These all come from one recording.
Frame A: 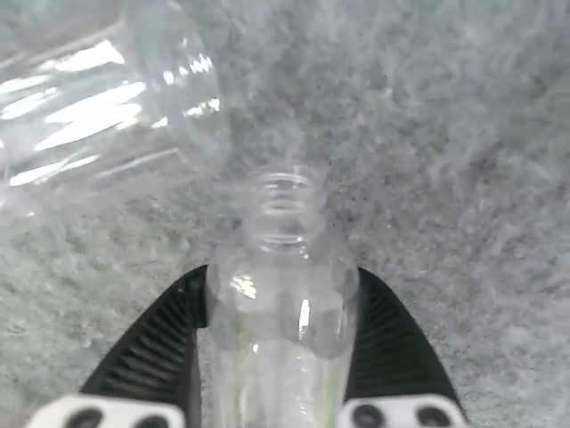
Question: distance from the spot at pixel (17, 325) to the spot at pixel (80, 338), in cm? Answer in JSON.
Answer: {"estimate_cm": 2.6}

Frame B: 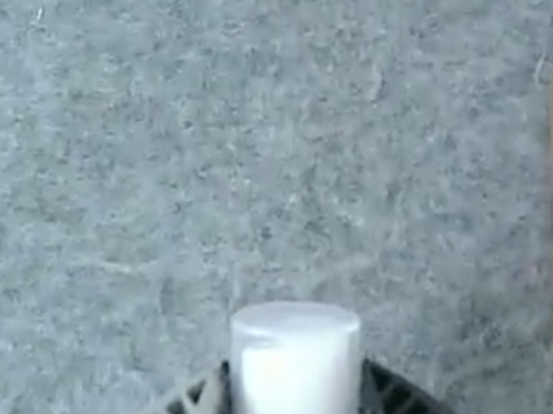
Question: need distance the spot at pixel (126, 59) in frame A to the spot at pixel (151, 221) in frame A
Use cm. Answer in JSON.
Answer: {"estimate_cm": 5.0}

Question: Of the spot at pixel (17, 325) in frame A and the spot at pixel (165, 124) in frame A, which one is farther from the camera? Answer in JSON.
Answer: {"estimate": "spot at pixel (17, 325) in frame A"}

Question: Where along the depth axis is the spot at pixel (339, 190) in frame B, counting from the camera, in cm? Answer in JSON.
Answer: {"estimate_cm": 33.1}

